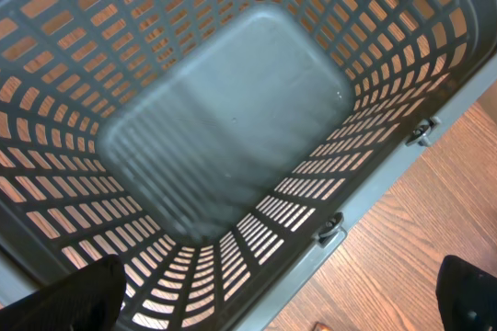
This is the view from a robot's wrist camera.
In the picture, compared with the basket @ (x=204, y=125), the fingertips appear lower.
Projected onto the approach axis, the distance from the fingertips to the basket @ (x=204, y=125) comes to 358 mm.
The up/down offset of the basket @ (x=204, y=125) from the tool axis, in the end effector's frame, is 70 mm down.
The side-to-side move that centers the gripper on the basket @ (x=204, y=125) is 107 mm left.
